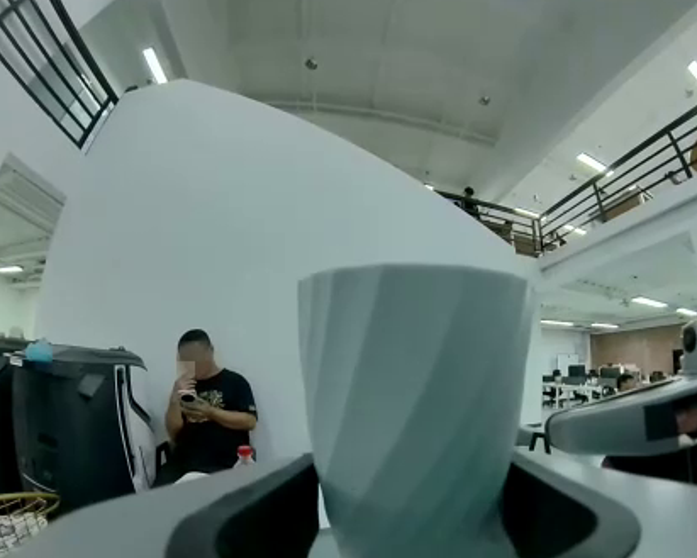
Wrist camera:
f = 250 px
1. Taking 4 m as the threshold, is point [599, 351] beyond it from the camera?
yes
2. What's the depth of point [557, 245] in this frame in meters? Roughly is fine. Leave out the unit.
3.8
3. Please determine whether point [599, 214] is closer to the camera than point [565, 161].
yes
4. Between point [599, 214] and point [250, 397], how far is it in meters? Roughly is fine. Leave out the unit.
4.4
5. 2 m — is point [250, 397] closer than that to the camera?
yes
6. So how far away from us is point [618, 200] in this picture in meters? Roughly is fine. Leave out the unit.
2.3
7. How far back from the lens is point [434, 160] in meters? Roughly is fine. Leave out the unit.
5.7
